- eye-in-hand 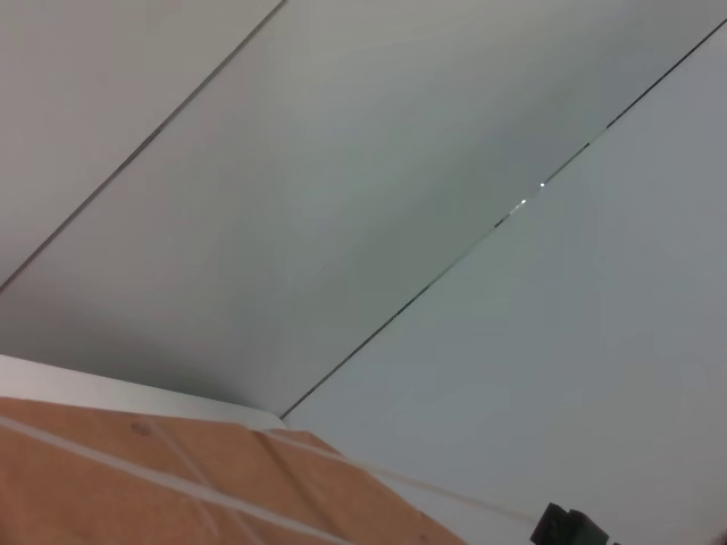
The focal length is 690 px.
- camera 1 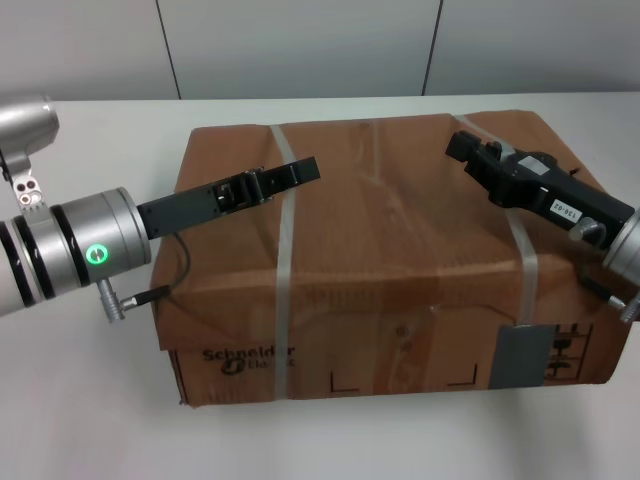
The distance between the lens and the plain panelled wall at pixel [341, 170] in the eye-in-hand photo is 27 inches.
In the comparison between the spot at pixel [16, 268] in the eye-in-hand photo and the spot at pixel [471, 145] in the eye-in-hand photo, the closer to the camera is the spot at pixel [16, 268] in the eye-in-hand photo.
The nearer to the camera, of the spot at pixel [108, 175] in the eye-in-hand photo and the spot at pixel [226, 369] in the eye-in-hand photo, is the spot at pixel [108, 175] in the eye-in-hand photo.
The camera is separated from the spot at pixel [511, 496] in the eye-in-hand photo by 29 inches.
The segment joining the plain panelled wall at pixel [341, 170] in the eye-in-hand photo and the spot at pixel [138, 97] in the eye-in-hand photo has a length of 8 inches.
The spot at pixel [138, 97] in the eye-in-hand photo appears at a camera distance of 22 inches.
